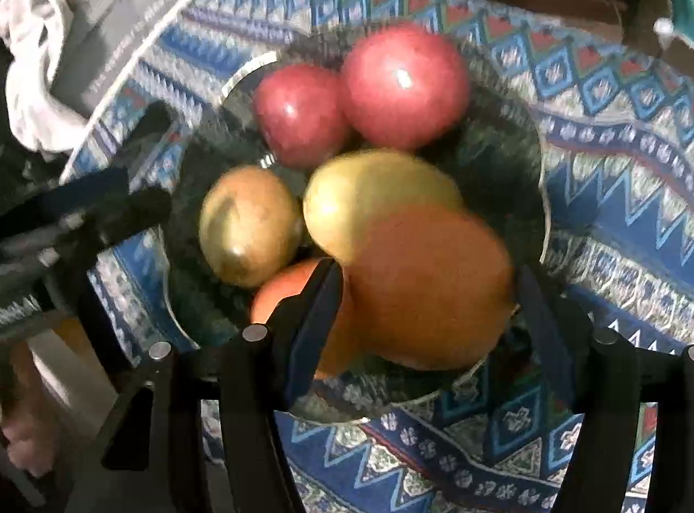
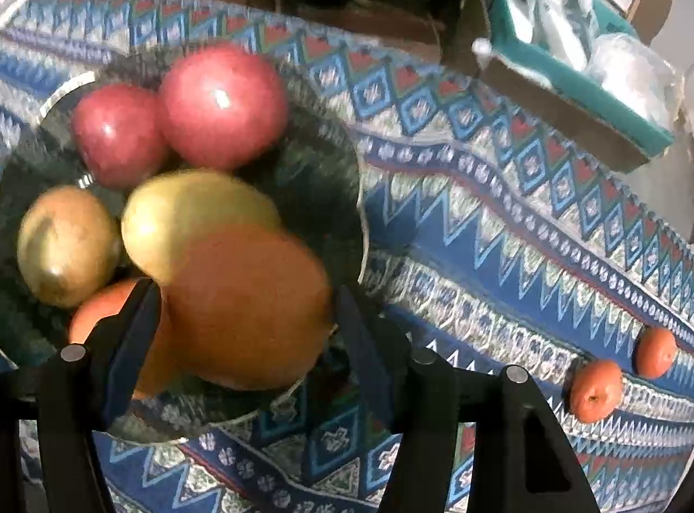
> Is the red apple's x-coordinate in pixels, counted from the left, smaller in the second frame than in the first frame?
yes
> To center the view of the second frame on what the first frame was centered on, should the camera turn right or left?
left
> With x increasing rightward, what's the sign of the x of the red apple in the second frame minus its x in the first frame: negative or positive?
negative
